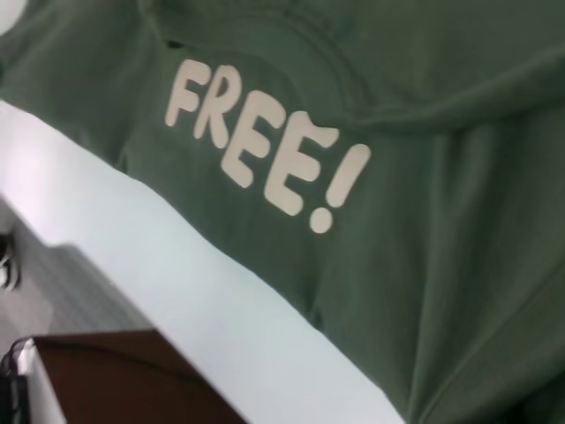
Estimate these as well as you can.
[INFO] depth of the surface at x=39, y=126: 22.3 inches
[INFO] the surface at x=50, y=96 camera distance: 20.8 inches
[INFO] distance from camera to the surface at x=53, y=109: 20.6 inches
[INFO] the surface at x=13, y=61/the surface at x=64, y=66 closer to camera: the surface at x=64, y=66
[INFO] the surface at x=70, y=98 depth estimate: 19.9 inches
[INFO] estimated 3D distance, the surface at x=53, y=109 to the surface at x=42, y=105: 0.9 inches
